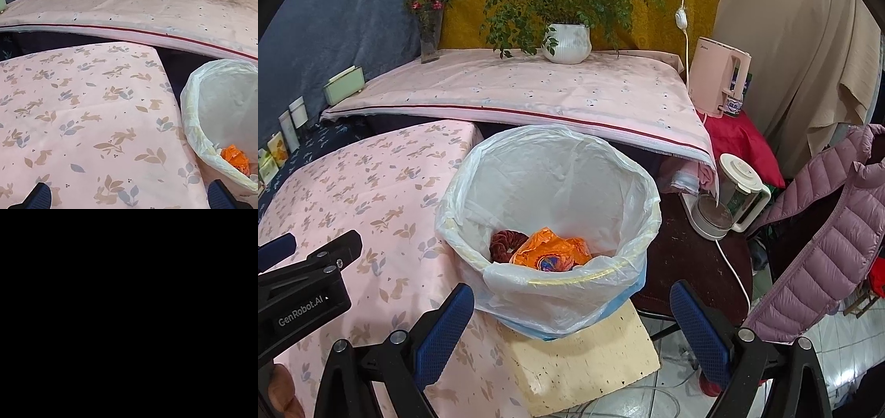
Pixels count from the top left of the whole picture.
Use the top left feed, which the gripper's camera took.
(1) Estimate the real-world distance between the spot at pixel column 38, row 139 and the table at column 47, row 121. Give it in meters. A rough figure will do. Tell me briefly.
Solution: roughly 0.03m
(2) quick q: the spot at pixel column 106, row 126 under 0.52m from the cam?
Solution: Yes.
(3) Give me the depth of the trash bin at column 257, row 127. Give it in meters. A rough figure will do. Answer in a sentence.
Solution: The depth is 0.37m.
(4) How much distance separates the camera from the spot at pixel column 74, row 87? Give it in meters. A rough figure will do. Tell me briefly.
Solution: 0.33m from the camera.
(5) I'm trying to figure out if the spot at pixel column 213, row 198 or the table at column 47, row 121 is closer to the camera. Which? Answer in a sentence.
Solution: The spot at pixel column 213, row 198 is closer.
